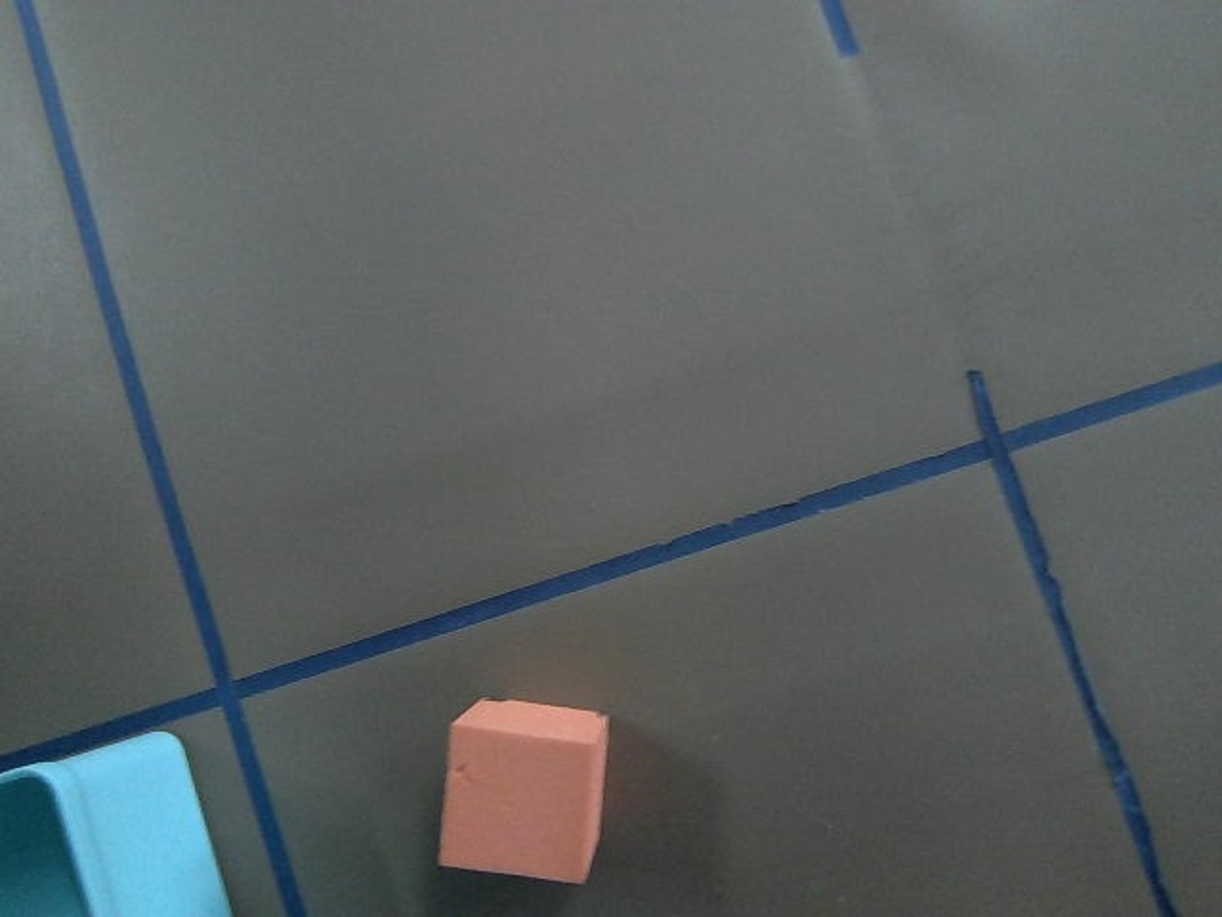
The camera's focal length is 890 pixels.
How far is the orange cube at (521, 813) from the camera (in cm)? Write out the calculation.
True size ≈ 7.3 cm
Edges: (517, 873), (531, 704)
Apparent size = √((531 − 517)² + (873 − 704)²) = 170 px
Distance = focal length × true size ÷ apparent size = 890 × 7.3 ÷ 170 = 38.2 cm
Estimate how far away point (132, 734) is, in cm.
45.0
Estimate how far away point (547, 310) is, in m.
0.444
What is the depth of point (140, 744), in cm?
41.6
